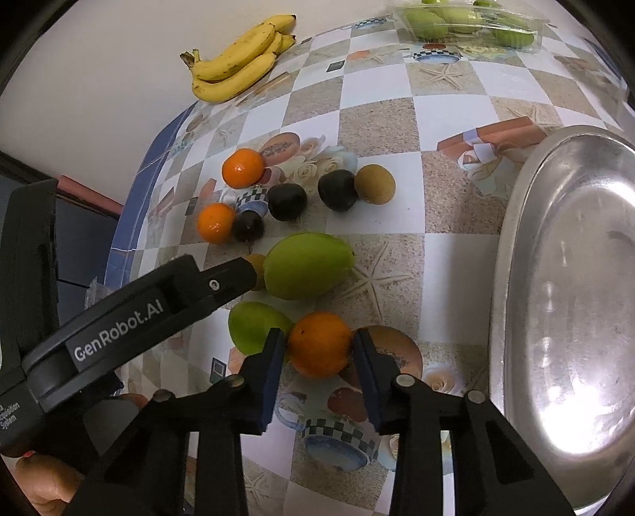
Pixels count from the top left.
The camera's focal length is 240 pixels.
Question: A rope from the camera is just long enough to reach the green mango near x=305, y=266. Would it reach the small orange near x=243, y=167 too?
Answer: No

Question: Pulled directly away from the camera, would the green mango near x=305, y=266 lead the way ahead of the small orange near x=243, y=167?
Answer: No

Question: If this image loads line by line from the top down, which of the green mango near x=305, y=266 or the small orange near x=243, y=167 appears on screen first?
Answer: The small orange

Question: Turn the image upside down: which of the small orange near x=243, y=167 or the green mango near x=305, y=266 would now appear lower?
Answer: The small orange

